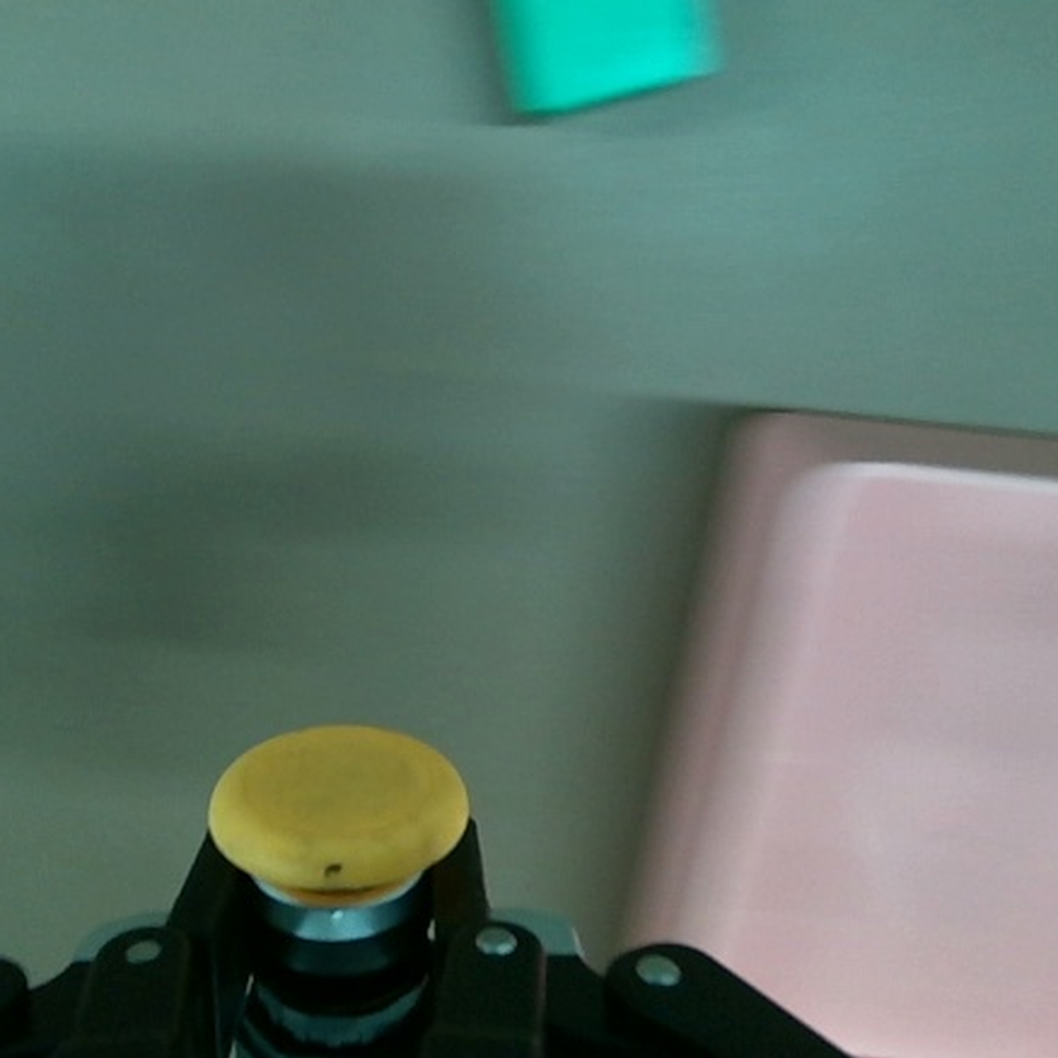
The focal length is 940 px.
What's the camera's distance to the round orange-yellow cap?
Roughly 14.1 cm

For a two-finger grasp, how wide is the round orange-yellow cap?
Roughly 4.0 cm

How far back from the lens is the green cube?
Roughly 25.9 cm

